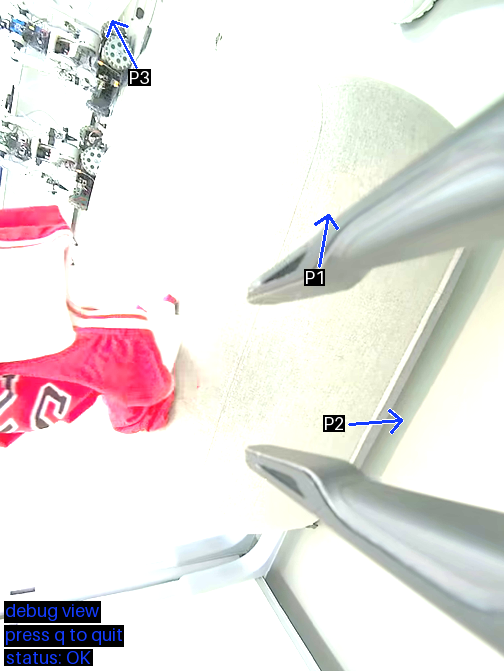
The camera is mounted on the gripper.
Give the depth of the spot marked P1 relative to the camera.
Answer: The camera is 34.5 cm from the spot marked P1.
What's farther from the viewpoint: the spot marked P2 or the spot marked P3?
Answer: The spot marked P3, it's more distant.
